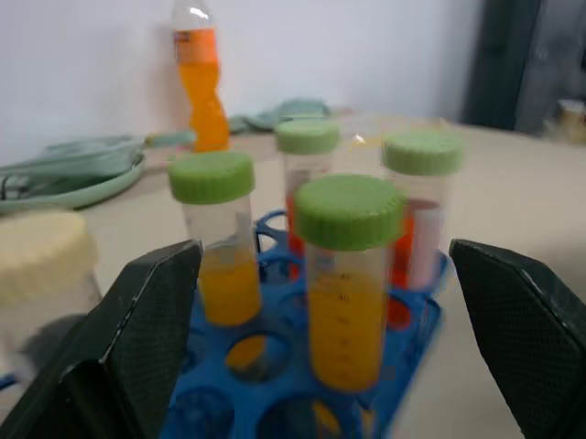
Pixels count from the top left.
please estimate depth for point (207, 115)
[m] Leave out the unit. 0.552
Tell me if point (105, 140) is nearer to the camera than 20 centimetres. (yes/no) No.
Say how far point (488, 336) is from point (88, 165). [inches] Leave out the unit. 16.8
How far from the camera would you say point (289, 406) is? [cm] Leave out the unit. 12.9
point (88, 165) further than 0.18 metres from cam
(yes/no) Yes.
